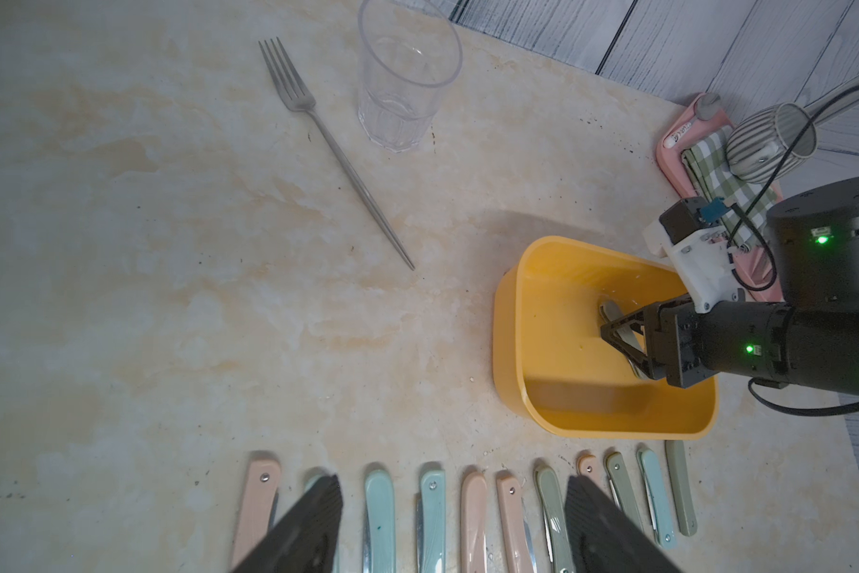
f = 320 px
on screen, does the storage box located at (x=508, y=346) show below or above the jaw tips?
above
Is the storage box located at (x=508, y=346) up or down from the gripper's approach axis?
down
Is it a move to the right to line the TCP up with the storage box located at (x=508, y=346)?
yes
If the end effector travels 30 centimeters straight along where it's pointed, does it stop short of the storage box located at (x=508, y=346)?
no
